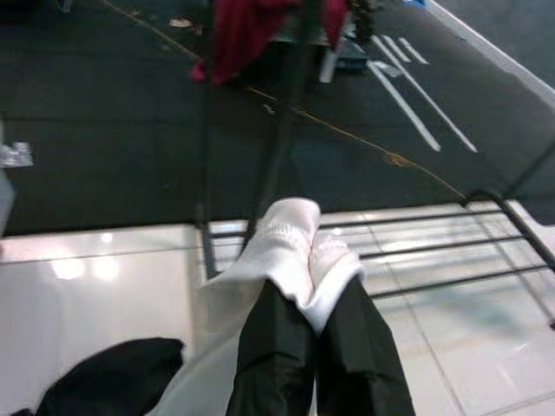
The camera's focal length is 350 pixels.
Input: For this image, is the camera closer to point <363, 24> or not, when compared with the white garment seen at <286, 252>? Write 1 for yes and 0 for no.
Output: 0
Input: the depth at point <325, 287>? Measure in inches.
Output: 3
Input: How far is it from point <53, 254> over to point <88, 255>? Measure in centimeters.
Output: 8
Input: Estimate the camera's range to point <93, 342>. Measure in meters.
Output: 0.74
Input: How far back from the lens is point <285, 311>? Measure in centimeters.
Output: 7
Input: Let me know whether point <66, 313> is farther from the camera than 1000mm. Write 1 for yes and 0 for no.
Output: 0
